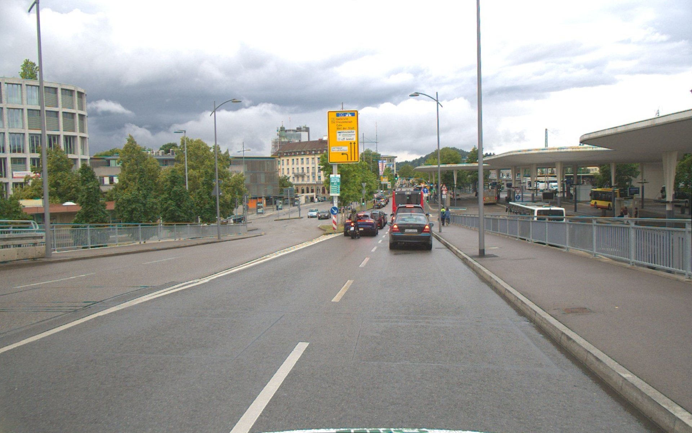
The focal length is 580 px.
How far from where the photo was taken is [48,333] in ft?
22.9

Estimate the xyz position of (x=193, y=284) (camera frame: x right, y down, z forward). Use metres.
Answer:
(-3.11, 1.35, 11.46)

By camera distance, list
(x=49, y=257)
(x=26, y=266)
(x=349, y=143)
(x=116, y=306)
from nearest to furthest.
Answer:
(x=116, y=306) < (x=26, y=266) < (x=49, y=257) < (x=349, y=143)

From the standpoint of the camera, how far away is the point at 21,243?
672 inches

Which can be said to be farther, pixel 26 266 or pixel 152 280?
pixel 26 266

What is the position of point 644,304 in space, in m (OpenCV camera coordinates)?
(3.98, 1.18, 7.92)

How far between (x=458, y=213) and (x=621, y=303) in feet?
145

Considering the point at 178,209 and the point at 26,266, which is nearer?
the point at 26,266

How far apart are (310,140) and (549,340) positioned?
3681 cm

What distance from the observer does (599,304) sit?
826 centimetres

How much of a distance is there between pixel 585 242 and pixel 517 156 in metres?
40.7

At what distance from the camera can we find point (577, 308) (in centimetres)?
822

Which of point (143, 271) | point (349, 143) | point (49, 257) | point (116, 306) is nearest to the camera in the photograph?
point (116, 306)

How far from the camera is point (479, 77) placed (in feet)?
55.6

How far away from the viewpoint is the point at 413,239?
2227 cm

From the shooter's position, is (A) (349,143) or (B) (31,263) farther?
(A) (349,143)

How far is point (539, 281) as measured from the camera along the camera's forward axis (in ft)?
36.5

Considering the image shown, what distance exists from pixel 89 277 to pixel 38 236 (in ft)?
18.4

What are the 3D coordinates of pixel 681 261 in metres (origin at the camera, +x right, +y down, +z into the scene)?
(5.88, 0.82, 10.38)

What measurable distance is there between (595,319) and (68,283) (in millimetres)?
10149

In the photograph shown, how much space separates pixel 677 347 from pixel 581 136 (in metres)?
29.7

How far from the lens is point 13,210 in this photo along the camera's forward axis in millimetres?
21042

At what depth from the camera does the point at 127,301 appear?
9.25 meters
